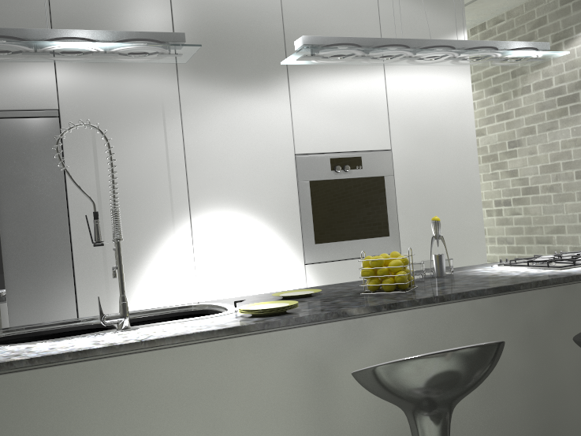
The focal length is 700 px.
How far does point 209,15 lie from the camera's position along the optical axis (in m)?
4.26

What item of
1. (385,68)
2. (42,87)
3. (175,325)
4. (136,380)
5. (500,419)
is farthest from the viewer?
(385,68)

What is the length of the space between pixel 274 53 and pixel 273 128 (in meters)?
0.48

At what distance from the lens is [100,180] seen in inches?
158

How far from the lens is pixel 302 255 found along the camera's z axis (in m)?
4.42

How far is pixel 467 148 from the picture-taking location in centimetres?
490

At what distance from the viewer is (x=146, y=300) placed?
160 inches

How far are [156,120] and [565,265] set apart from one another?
2398 millimetres

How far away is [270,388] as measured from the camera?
2323 millimetres

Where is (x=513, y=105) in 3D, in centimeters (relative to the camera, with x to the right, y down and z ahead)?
(200, -101, 617)

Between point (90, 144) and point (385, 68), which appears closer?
point (90, 144)

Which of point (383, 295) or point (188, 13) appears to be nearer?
point (383, 295)

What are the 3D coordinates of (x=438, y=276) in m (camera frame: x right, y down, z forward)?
(0.69, 0.27, 3.23)

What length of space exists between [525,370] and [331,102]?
7.79 feet

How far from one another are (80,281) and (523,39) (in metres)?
4.23

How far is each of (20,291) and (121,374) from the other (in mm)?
1887

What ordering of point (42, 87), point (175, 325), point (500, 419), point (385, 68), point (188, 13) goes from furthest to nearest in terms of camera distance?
point (385, 68)
point (188, 13)
point (42, 87)
point (500, 419)
point (175, 325)

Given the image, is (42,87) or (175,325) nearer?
(175,325)

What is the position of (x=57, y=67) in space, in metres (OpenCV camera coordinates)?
(-1.29, -0.83, 3.94)

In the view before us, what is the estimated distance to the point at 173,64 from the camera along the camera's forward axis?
4176 mm

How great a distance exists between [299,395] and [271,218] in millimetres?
2093

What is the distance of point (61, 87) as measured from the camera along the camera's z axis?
3.95 meters

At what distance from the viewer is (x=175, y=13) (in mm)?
4190
